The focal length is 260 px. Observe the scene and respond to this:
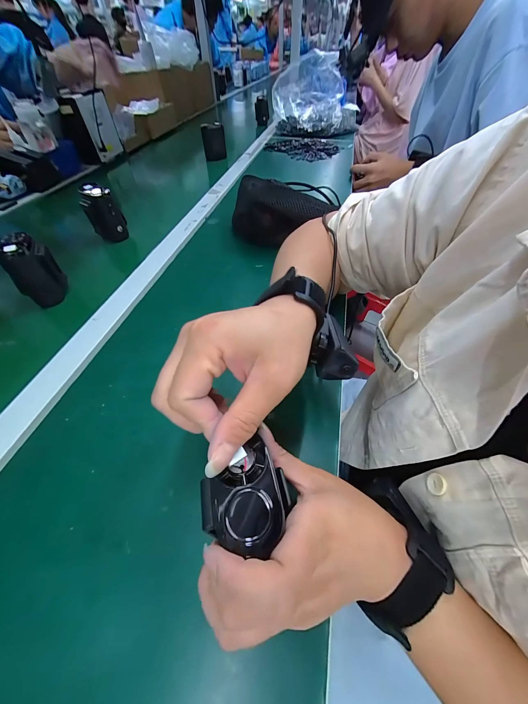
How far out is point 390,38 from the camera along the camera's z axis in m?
0.56

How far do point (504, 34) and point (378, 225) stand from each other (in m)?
0.53

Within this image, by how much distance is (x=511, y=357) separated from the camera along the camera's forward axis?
0.16 metres

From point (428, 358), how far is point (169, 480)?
238 mm

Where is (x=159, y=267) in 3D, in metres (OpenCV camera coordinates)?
(-0.175, -0.141, 0.430)

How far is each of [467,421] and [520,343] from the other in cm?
5.9

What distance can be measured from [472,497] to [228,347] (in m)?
0.19

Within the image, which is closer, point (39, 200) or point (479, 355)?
point (479, 355)

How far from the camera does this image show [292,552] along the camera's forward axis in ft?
0.40

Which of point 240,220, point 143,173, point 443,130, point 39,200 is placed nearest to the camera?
point 240,220

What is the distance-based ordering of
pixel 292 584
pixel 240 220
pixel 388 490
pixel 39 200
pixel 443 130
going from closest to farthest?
pixel 292 584
pixel 388 490
pixel 240 220
pixel 443 130
pixel 39 200

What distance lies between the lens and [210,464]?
13.8 centimetres

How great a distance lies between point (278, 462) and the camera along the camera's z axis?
7.42 inches

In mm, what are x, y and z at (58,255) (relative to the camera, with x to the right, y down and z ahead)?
(-644, -302, 803)

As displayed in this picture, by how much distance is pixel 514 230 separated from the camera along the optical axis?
0.17m

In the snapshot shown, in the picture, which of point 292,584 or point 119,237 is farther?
point 119,237

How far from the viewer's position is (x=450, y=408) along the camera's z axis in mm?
185

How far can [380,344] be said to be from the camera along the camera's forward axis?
0.23 meters

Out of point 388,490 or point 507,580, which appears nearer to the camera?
point 507,580

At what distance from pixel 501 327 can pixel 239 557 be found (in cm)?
19.8

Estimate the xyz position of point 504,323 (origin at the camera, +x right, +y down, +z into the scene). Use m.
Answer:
(0.147, -0.017, 0.158)

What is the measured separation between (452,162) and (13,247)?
477mm

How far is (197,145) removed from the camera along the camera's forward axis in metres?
1.06
